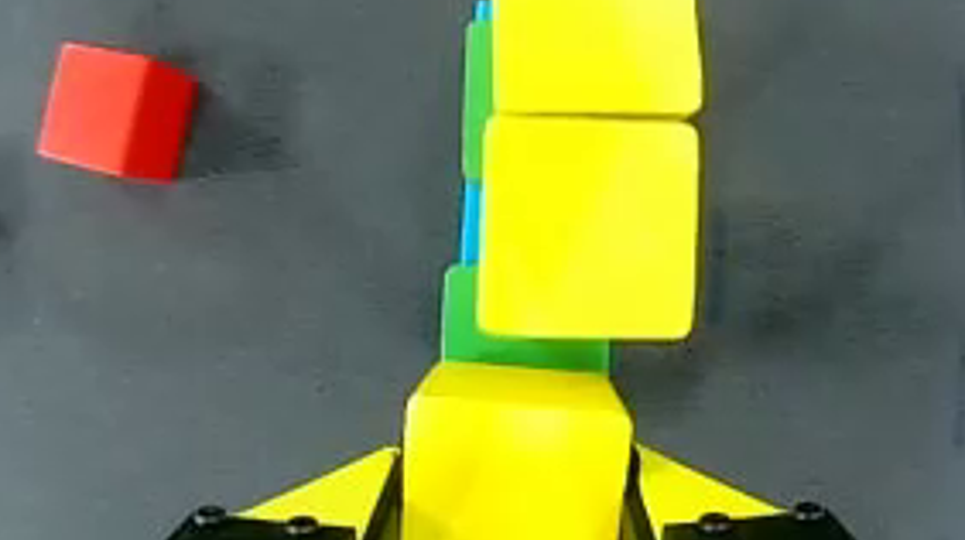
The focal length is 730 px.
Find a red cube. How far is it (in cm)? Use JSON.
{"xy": [121, 107], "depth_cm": 15.5}
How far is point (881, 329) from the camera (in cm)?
18.5
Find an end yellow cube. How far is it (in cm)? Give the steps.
Location: (593, 199)
Edge pixels: (585, 335), (592, 120)
Span in pixels = √((592 − 585)² + (335 − 120)²) = 215 px
Real span ≈ 3.0 cm
Distance = focal length × real span ÷ span in pixels = 730 × 3.0 ÷ 215 = 10.2 cm
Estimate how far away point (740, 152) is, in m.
0.188
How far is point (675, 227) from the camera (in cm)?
9.9
